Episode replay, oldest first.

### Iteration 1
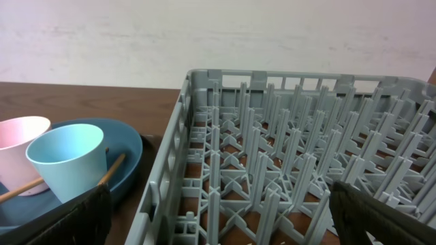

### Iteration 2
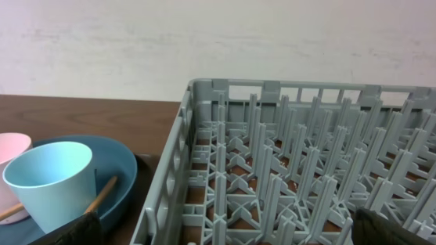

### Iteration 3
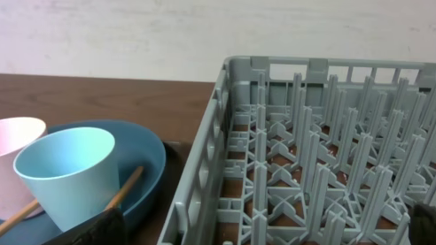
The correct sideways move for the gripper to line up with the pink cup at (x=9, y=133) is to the left.
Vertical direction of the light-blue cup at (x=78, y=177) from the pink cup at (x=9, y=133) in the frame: down
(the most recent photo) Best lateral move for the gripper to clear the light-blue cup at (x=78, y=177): right.
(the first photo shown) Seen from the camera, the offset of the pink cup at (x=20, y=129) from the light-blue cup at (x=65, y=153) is 6.8 cm left, 3.1 cm up and 1.1 cm forward.
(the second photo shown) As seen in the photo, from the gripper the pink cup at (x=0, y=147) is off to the left.
